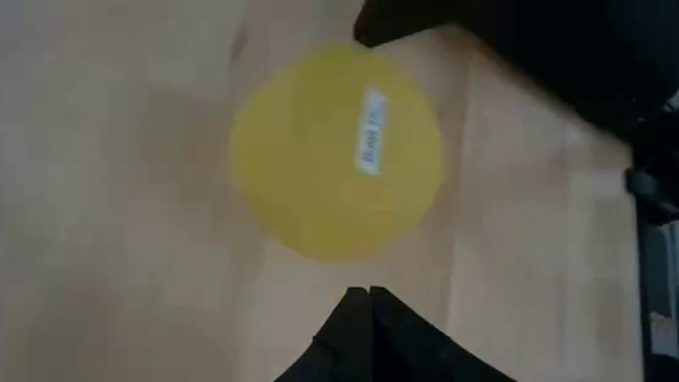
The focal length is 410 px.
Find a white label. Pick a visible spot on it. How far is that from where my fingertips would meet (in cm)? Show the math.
Where the fingertips would meet: at (371, 305), depth ≈ 11.0 cm
White label: at (374, 116), depth ≈ 21.3 cm
Ahead = object depth - fingertip depth = 21.3 - 11.0 = 10.3 cm
Right of the fingertips ≈ 1.1 cm
Down from the fingertips ≈ -7.9 cm
Straight-line distance = √(ahead² + right² + down²) = √(10.3² + 1.1² + (-7.9)²) = 13.0 cm
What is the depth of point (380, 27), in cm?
19.1
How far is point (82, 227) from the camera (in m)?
0.177
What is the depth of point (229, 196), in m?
0.212
